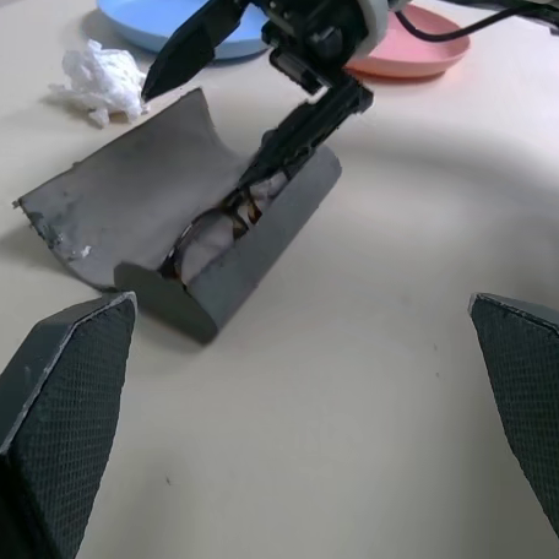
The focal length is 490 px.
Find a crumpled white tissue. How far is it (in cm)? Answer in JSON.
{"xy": [101, 77], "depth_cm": 34.4}
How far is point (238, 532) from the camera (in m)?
0.167
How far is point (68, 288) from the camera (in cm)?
23.8
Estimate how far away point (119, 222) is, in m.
0.275
